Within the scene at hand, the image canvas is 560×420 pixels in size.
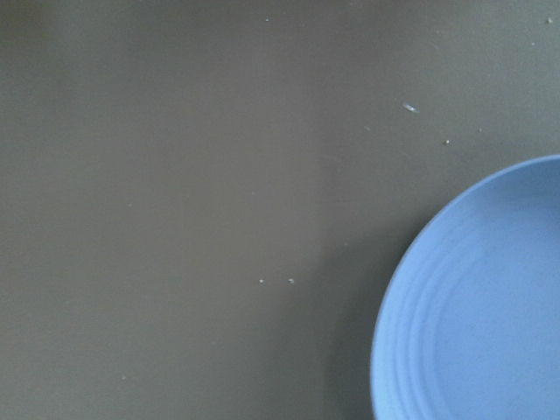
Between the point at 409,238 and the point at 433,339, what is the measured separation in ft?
0.20

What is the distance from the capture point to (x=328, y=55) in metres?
0.24

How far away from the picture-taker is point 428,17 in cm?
24.6

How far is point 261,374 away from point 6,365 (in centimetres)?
14.7

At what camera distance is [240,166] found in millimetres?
240

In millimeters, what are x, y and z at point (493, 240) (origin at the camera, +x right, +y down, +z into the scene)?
(128, 17, 244)

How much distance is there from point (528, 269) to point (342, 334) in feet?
0.39

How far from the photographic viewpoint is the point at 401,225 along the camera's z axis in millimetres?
244

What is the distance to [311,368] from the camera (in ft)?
0.79

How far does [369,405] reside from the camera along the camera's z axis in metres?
0.24

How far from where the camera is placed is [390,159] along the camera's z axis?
244 mm

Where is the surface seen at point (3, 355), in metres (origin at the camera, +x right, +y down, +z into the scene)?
(-0.159, 0.083, 0.233)

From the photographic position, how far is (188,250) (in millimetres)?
238

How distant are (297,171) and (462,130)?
10.3 centimetres

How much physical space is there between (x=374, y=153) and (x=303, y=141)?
0.143 feet

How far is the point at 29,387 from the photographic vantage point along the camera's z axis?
23.3cm

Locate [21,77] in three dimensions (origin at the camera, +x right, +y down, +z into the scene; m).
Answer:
(-0.150, -0.078, 0.235)

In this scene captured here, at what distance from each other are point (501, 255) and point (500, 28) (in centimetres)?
13.8
